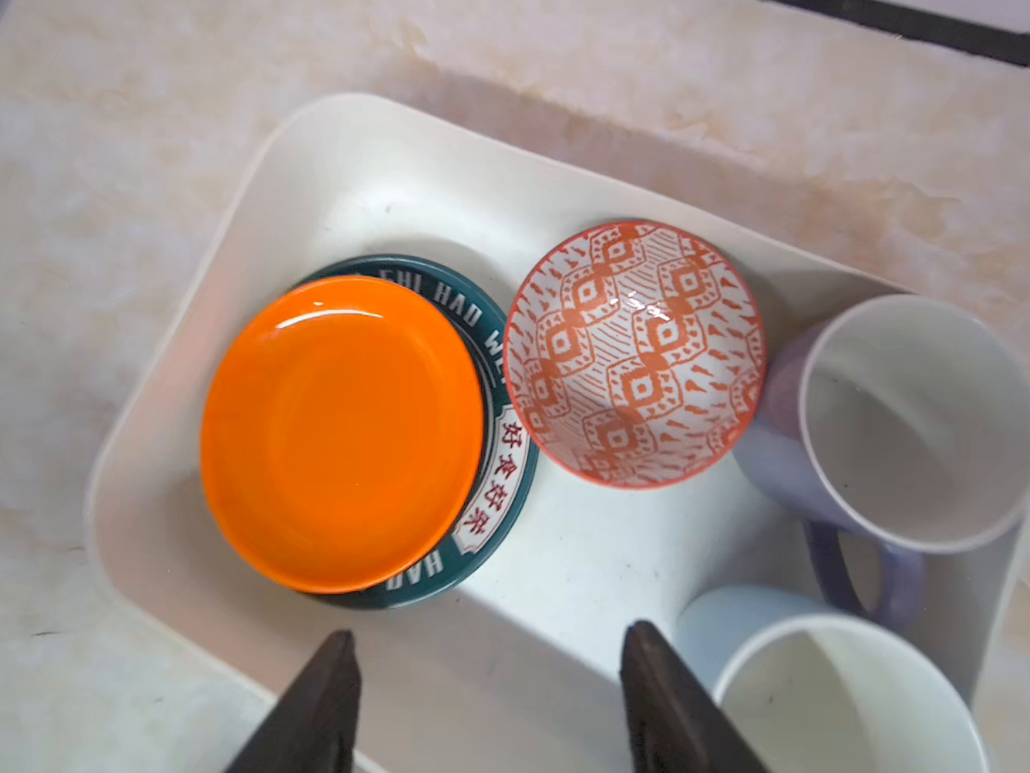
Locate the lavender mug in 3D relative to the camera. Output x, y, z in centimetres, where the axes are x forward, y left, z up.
(26.4, -20.0, -3.2)
